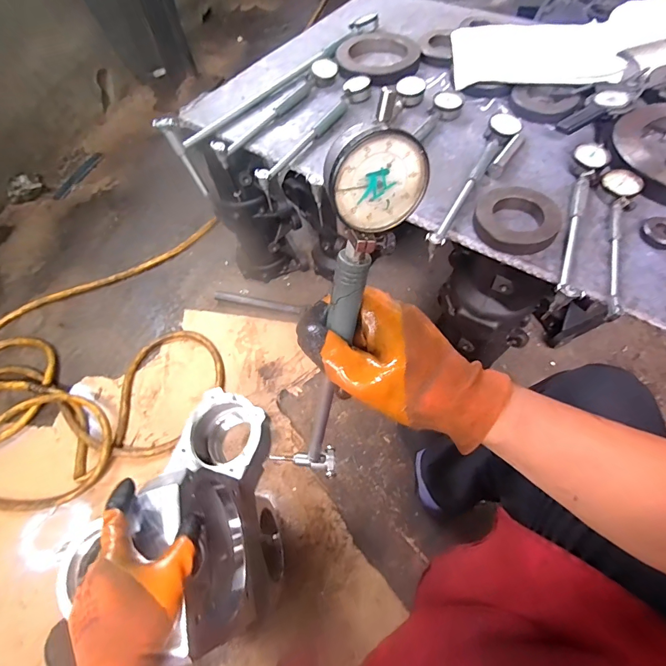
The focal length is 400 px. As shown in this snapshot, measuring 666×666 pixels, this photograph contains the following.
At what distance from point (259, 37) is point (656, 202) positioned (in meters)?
2.209

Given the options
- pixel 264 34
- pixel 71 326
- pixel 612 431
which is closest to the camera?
pixel 612 431

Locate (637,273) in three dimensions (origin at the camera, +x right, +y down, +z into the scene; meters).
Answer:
(0.412, -0.081, 0.540)

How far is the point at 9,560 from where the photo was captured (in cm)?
82.4

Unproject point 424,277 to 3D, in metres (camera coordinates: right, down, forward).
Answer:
(0.260, -0.157, 1.132)

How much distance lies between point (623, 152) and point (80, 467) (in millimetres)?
1233

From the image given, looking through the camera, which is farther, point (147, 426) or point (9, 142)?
point (9, 142)

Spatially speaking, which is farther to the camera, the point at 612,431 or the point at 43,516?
the point at 43,516

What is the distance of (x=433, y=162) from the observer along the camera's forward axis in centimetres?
69.0

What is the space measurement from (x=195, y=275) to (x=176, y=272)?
0.064 metres

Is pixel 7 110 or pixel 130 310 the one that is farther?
pixel 7 110

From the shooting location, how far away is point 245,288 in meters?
1.157

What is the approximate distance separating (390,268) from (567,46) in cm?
61.5

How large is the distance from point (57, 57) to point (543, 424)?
79.66 inches

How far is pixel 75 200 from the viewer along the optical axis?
1405mm

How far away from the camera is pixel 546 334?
3.381 ft

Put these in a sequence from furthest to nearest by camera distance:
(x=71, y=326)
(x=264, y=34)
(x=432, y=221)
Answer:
1. (x=264, y=34)
2. (x=71, y=326)
3. (x=432, y=221)

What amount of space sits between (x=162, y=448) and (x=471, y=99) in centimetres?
100.0

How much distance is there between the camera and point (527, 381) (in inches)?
39.17

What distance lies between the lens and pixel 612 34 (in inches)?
32.11

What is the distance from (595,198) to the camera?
24.25 inches

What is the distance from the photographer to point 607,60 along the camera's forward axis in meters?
0.752

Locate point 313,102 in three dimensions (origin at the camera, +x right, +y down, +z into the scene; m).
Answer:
(-0.039, -0.465, 0.805)
